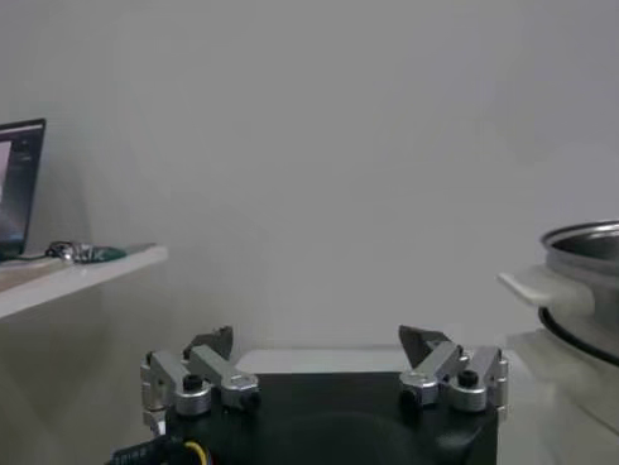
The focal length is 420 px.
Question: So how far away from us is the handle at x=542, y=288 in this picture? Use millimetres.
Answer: 322 mm

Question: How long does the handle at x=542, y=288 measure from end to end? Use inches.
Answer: 2.7 in

